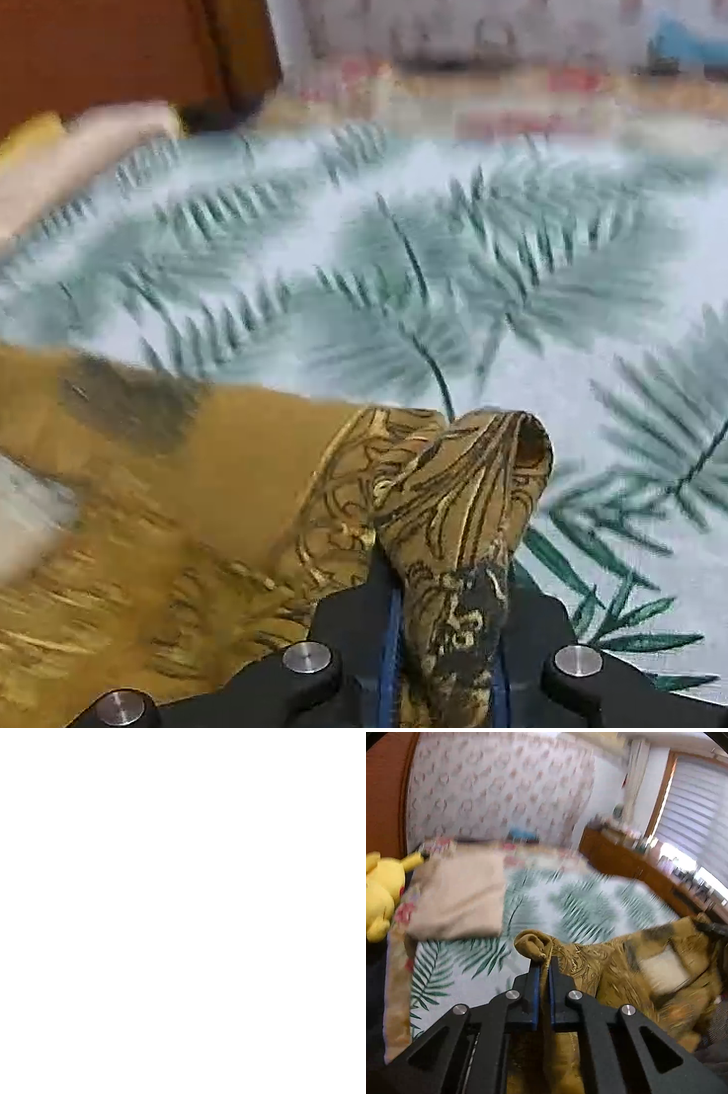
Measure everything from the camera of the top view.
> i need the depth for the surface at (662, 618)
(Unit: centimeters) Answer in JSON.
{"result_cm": 14.2}
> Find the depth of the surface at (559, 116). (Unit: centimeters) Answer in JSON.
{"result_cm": 110.8}
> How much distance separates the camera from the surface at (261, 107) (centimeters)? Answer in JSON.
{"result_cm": 136.4}
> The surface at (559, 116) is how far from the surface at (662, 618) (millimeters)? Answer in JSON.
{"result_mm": 1163}
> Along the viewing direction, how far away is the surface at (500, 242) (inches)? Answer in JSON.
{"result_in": 11.5}
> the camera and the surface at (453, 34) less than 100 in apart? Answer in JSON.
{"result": true}
